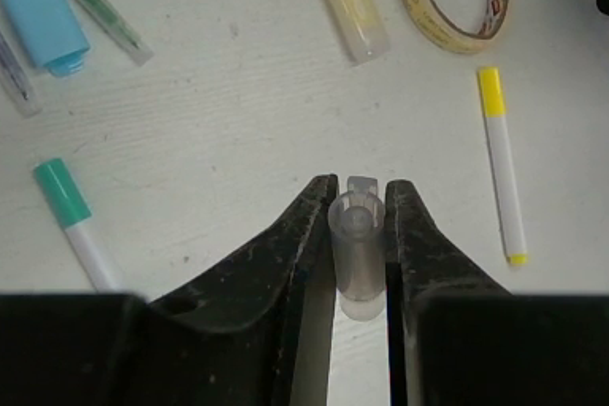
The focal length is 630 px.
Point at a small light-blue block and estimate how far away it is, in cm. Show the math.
Pixel: (37, 7)
Endpoints: (20, 37), (71, 11)
Apparent span = √((71 - 20)² + (37 - 11)²) = 57 px
Real span ≈ 2.4 cm
Depth = focal length × real span / apparent span = 630 × 2.4 / 57 = 26.5 cm
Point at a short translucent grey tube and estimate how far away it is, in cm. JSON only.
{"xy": [357, 211], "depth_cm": 12.6}
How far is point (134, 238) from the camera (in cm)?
29.1
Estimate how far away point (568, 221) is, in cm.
41.0
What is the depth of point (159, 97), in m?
0.304
